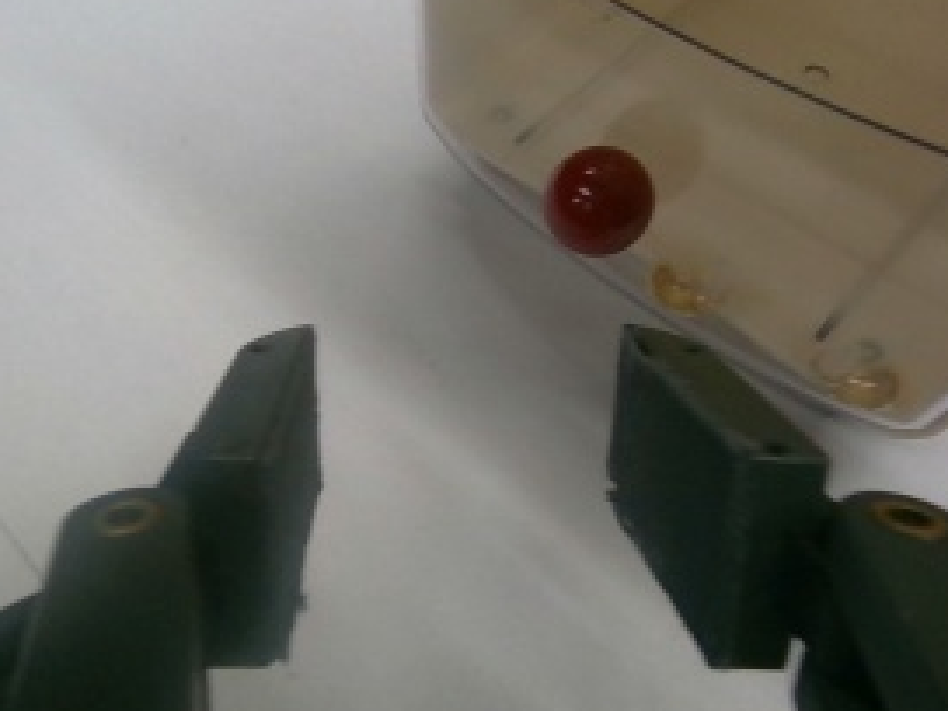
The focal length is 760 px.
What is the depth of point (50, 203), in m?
0.201
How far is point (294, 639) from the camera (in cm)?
14.1
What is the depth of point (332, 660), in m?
0.139
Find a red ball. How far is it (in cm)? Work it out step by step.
Position in the image: (597, 196)
Edge pixels: (545, 202), (653, 202)
Size in the image = 653 - 545 = 108 px
Actual size ≈ 1.6 cm
Depth = focal length * actual size / size in the image = 760 * 1.6 / 108 = 11.3 cm
